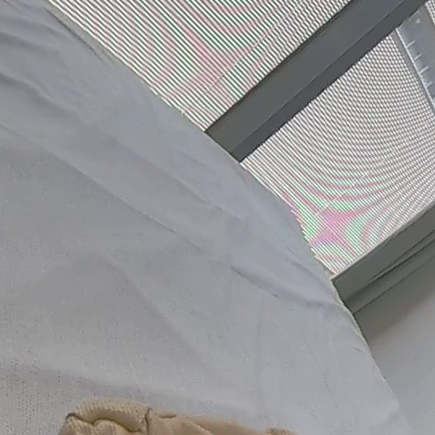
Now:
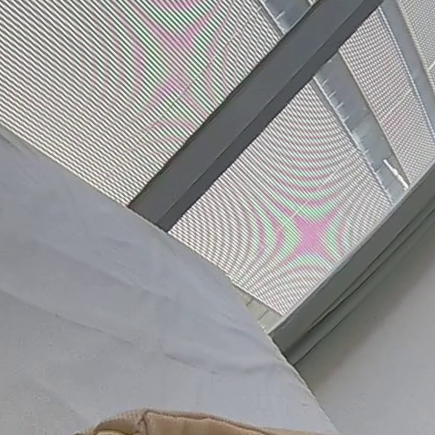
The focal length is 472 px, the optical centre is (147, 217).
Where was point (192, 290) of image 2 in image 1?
[261, 219]
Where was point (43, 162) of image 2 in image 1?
[124, 74]
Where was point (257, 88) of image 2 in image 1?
[347, 25]
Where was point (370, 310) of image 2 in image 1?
[433, 273]
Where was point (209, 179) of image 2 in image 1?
[288, 113]
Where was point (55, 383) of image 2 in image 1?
[126, 266]
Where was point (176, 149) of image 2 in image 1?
[257, 79]
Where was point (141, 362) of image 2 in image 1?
[209, 268]
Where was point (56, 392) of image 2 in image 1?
[127, 274]
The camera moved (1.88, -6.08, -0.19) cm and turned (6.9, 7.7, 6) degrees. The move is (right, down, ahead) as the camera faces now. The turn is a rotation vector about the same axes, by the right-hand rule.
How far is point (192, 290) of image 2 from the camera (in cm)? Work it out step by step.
Match in image 1: (261, 219)
Lens distortion: small
With the camera's turn undone = (261, 219) rotated by (-6.9, -7.7, -6) degrees = (199, 267)
Shift in y = 267 - 290 = -23 px
Pixels from centre = 267 - 217 = 50 px
Depth = (focal length * move down - pixels from centre * move ahead) / shift = (472 * (-6.08) - 50 * (-0.19)) / (-23) = (-2869.76 - (-9.5)) / (-23) = -2860.26 / (-23) = 124.4 cm
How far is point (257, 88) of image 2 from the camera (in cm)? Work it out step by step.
Match in image 1: (347, 25)
Lens distortion: too large to triangulate
Depth ~ 149.6 cm
